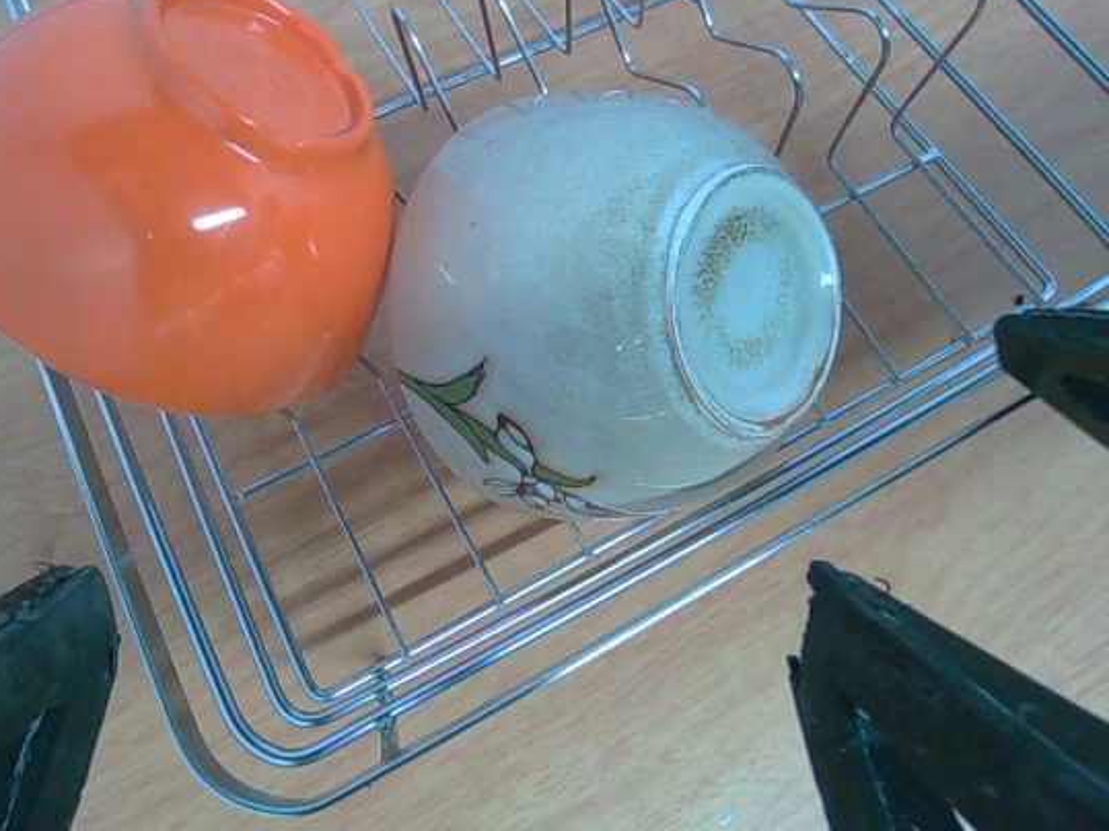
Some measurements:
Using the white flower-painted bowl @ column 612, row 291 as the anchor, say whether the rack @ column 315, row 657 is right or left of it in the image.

Left

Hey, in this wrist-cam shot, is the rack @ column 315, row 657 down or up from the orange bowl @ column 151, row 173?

Down

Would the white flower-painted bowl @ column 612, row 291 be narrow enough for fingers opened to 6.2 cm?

No

